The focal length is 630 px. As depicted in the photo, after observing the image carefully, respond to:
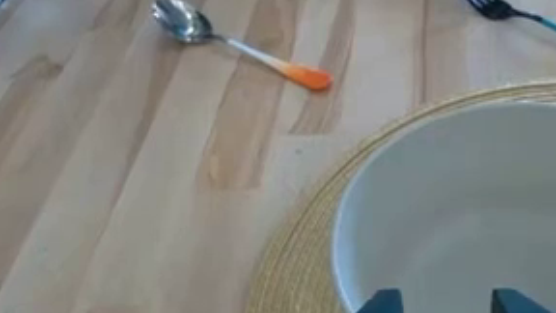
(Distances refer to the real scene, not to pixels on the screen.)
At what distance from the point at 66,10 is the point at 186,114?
0.200 m

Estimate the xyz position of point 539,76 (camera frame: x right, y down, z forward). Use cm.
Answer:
(18.2, -5.7, 42.0)

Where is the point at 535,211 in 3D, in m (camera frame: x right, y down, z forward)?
(0.138, 0.029, 0.319)

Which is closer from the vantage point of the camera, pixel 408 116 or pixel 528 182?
pixel 528 182

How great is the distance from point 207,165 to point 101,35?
19.3 centimetres

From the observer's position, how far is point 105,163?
43.6 centimetres

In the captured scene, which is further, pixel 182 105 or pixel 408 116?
pixel 182 105

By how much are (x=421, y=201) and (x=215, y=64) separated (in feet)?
0.759

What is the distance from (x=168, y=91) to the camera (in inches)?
18.95

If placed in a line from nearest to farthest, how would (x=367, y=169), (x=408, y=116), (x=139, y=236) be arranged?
(x=367, y=169)
(x=139, y=236)
(x=408, y=116)

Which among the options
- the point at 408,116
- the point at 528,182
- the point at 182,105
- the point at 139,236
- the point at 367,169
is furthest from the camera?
the point at 182,105

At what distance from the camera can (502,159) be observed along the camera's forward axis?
31.6 centimetres

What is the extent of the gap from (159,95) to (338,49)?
0.441 ft

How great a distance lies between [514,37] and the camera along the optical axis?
0.456m

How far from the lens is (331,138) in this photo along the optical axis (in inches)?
16.28

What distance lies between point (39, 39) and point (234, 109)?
20.4 centimetres

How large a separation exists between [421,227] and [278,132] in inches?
5.43

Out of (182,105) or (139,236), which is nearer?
(139,236)

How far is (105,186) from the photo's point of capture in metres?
0.419

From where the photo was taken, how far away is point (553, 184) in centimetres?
31.2

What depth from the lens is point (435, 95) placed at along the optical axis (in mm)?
425

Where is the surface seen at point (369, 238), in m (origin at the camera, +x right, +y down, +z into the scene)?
(0.044, 0.039, 0.295)

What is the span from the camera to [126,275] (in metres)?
0.364
